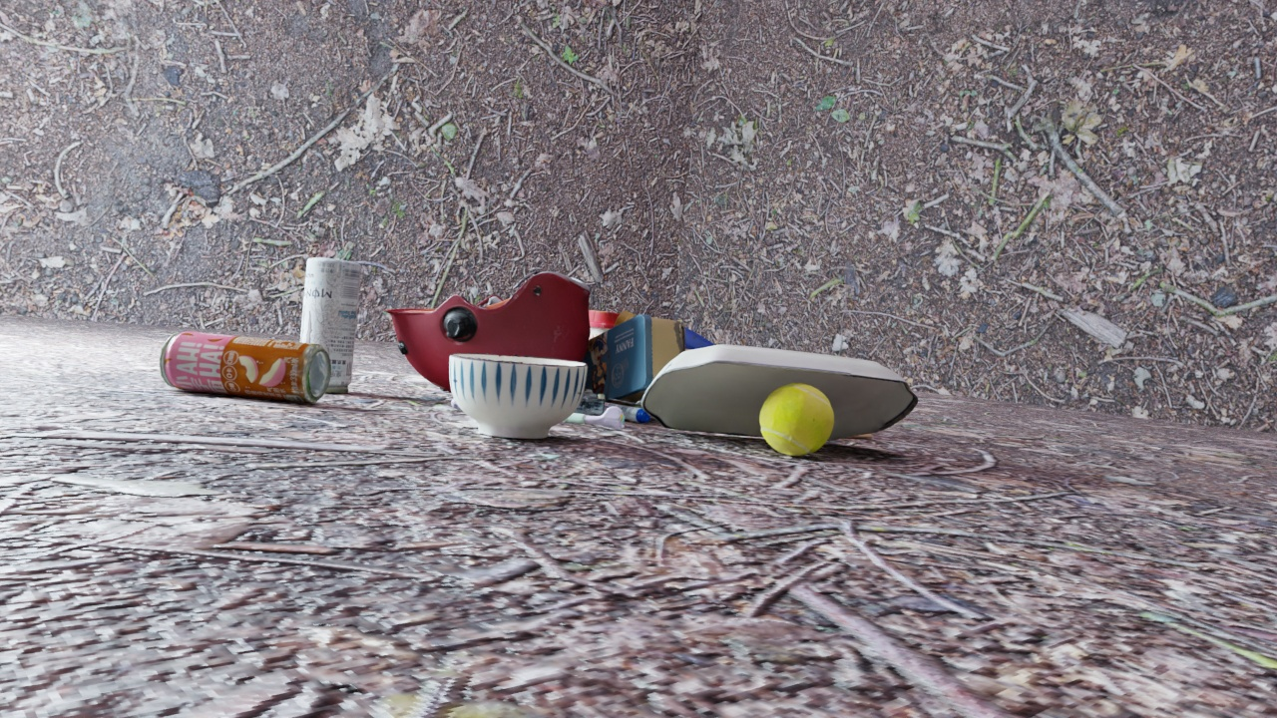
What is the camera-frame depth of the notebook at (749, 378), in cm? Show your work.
Opposite edges: (661, 384), (895, 403)
True size across the line of sight: about 27.1 cm
Apparent size = sqrt((895 - 661)^2 + (403 - 384)^2) = 235 px
Focal length: about 920 px
Depth = focal length * true size / apparent size = 920 * 27.1 / 235 = 106.1 cm
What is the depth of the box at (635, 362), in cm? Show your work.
Opposite edges: (588, 347), (685, 347)
True size across the line of sight: about 11.2 cm
Apparent size = 685 - 588 = 97 px
Depth = focal length * true size / apparent size = 920 * 11.2 / 97 = 106.2 cm
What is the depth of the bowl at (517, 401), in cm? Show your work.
Opposite edges: (448, 379), (584, 388)
True size across the line of sight: about 11.6 cm
Apparent size = sqrt((584 - 448)^2 + (388 - 379)^2) = 136 px
Depth = focal length * true size / apparent size = 920 * 11.6 / 136 = 78.5 cm
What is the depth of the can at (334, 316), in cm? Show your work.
Opposite edges: (341, 259), (327, 391)
True size across the line of sight: about 14.8 cm
Apparent size = sqrt((341 - 327)^2 + (391 - 259)^2) = 133 px
Depth = focal length * true size / apparent size = 920 * 14.8 / 133 = 102.4 cm
